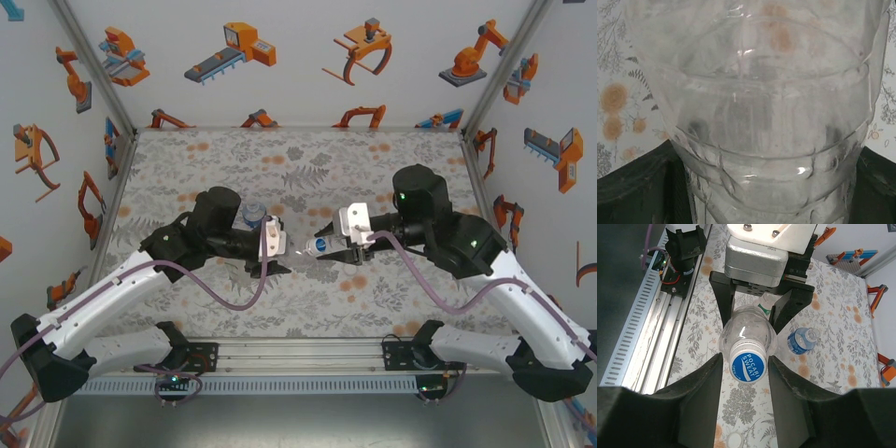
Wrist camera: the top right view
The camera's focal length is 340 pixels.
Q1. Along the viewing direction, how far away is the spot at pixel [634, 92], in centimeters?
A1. That's 45.4 centimeters.

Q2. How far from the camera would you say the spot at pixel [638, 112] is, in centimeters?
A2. I'd say 44.7 centimeters.

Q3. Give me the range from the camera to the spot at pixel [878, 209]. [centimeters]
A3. Somewhere near 7.7 centimeters.

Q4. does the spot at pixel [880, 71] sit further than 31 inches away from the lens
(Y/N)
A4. N

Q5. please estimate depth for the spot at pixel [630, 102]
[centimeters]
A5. 45.3 centimeters from the camera.

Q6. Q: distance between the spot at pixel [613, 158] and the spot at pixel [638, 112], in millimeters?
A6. Close to 67 millimeters.

